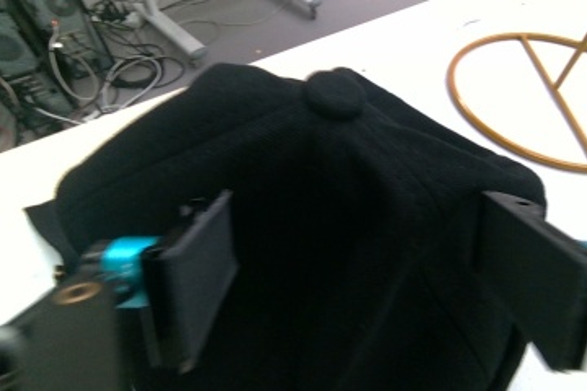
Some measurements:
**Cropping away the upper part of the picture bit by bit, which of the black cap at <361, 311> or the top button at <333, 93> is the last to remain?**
the black cap

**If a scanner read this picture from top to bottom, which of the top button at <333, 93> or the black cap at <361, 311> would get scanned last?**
the black cap

